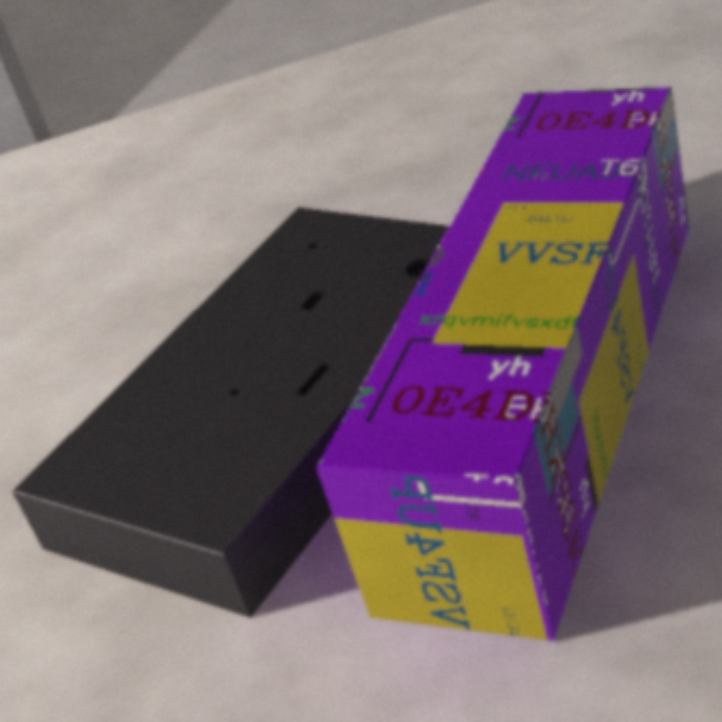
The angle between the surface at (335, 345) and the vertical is 90°.
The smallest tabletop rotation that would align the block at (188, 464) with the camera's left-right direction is 58°.
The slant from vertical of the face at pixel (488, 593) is 0°.
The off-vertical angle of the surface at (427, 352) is 90°.
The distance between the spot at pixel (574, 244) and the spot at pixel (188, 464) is 16 centimetres.
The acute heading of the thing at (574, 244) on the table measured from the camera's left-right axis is 69°.
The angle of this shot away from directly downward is 54°.
